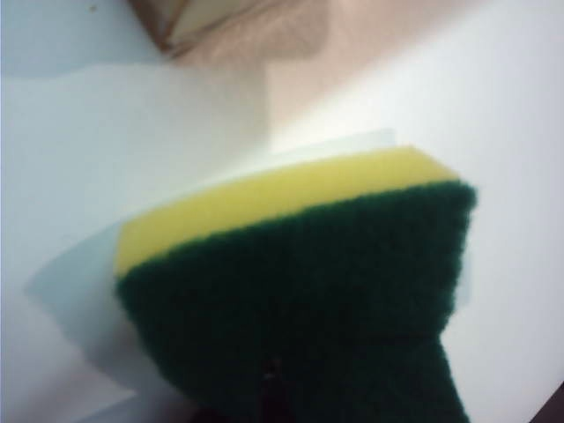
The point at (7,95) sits 2.9 in from the camera.
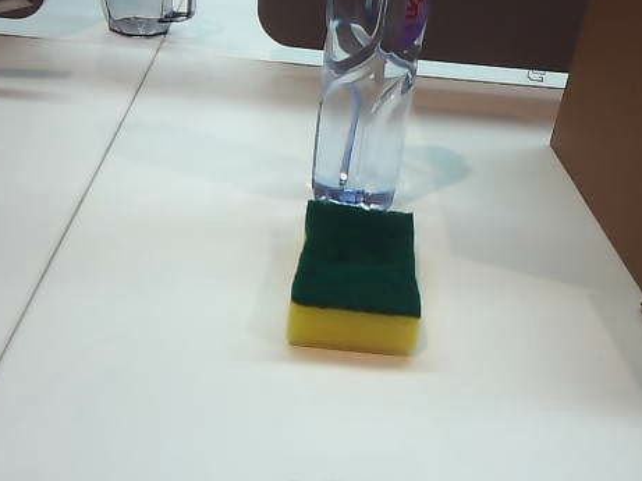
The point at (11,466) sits 10.7 in from the camera.
